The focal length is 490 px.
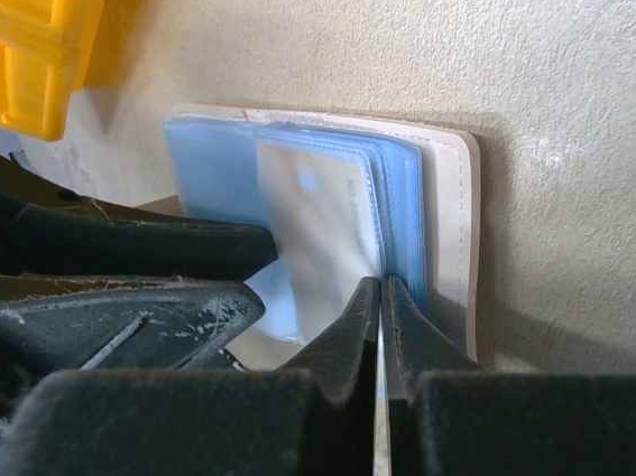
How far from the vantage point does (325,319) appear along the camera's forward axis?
18.6cm

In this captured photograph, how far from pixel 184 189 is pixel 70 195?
44 mm

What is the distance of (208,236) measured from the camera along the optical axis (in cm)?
18.3

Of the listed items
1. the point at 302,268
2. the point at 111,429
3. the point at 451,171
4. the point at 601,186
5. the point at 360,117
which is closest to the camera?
the point at 111,429

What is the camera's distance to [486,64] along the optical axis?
10.2 centimetres

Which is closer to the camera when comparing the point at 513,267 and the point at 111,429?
the point at 111,429

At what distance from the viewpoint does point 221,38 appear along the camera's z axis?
18.2 cm

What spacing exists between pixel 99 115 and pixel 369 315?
0.940 feet

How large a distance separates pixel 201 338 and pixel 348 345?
8.3 centimetres

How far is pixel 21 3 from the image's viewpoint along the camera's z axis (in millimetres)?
202

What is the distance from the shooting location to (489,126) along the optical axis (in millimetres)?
107

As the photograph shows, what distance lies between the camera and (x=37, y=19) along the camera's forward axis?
0.208 meters

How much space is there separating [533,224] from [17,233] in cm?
17.7

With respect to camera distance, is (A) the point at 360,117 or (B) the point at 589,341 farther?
(A) the point at 360,117

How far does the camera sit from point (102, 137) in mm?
346

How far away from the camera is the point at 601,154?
3.51 inches

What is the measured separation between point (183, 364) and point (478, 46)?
0.131 m

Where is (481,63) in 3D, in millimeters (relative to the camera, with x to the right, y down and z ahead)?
(36, -38, 103)

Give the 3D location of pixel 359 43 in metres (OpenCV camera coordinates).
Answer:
(0.011, -0.052, 0.129)

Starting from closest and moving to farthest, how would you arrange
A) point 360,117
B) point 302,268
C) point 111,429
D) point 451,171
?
1. point 111,429
2. point 451,171
3. point 360,117
4. point 302,268

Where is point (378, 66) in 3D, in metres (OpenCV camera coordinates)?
(0.016, -0.045, 0.127)

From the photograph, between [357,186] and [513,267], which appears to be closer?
[513,267]

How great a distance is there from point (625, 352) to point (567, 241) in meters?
0.029
